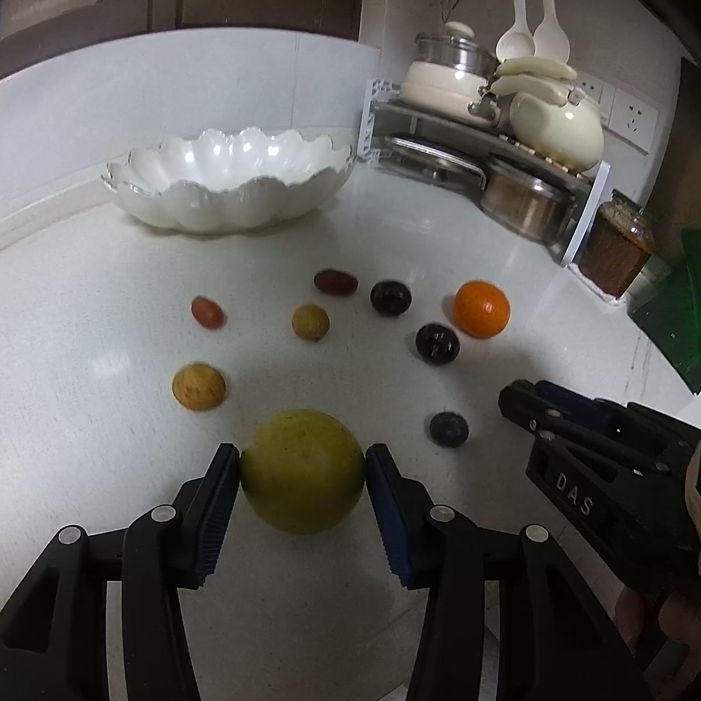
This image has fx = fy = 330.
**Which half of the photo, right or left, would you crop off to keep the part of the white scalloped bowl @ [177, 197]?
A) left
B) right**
B

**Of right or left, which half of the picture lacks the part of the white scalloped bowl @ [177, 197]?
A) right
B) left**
A

